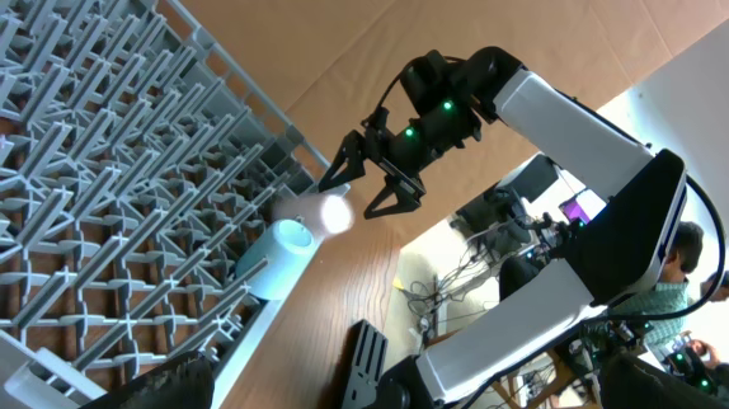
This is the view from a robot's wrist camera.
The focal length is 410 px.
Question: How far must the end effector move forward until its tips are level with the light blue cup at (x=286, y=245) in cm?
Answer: 35.2 centimeters.

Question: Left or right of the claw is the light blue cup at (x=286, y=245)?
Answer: Left.

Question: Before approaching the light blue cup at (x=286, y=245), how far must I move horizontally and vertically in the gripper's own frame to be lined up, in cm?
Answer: Left: 14.4 centimeters / down: 15.7 centimeters.

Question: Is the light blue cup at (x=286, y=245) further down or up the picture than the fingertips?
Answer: Up.

